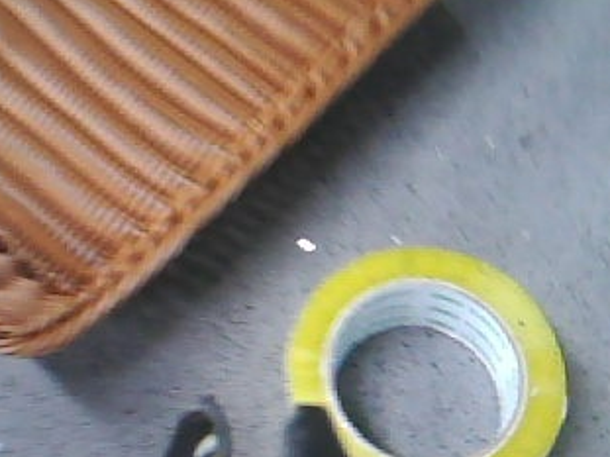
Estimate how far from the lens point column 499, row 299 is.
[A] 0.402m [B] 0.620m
[A]
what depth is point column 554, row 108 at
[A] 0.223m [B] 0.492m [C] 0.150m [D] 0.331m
[B]
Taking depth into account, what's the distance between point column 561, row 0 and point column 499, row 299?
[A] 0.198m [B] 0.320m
[A]
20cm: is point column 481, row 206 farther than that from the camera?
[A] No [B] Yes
[B]
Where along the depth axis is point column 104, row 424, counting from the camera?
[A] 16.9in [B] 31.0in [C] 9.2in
[A]
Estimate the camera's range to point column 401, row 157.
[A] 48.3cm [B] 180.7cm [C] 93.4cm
[A]
